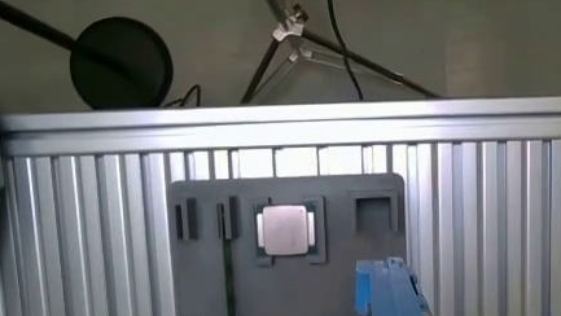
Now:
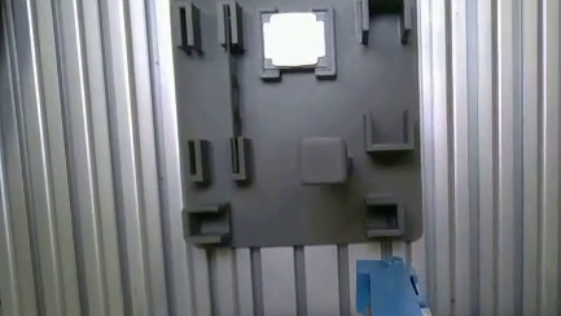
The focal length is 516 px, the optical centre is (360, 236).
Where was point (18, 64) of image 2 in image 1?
[22, 244]
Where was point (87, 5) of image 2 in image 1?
[87, 189]
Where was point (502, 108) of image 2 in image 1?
[486, 287]
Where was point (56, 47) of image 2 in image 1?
[57, 228]
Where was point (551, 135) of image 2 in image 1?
[533, 312]
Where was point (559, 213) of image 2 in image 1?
out of view
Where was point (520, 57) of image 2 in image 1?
[504, 237]
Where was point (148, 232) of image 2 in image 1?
out of view
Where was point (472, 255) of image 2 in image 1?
out of view
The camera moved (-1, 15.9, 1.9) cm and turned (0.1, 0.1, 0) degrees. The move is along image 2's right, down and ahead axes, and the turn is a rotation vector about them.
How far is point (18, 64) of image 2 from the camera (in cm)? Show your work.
Match in image 1: (22, 244)
Lens distortion: too large to triangulate
Depth ≈ 44.3 cm
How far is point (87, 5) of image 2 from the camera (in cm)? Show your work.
Match in image 1: (87, 189)
Lens distortion: small
Without the rotation = (87, 189) rotated by (-0.1, -0.1, 0) degrees = (86, 190)
Disparity in y = 190 − 5 = 185 px
Pixels from centre = 190 − 236 = -46 px
Depth = (focal length × move down − pixels from centre × move ahead) / disparity = (516 × 15.9 − (-46) × 1.9) / 185 = (8204.4 − (-87.4)) / 185 = 8291.8 / 185 = 44.8 cm
